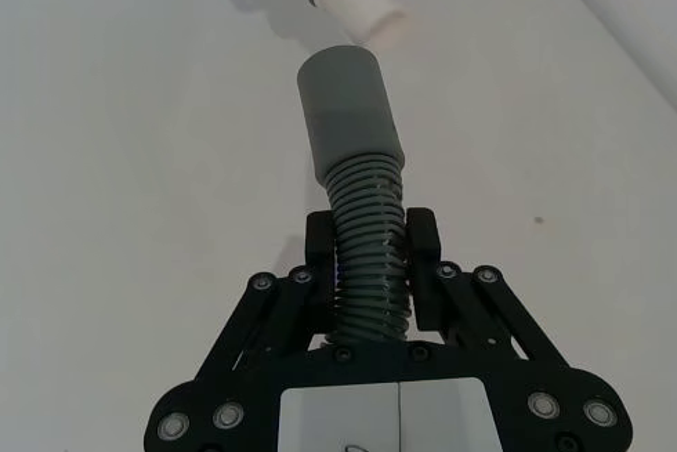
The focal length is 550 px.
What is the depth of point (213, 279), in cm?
24.0
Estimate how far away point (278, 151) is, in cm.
27.6
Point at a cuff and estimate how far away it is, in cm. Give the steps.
Position in the image: (348, 109)
Endpoints: (305, 122), (387, 100)
Apparent size = √((387 − 305)² + (122 − 100)²) = 85 px
Physical size ≈ 2.7 cm
Distance = focal length × physical size / apparent size = 550 × 2.7 / 85 = 17.5 cm
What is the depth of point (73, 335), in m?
0.221
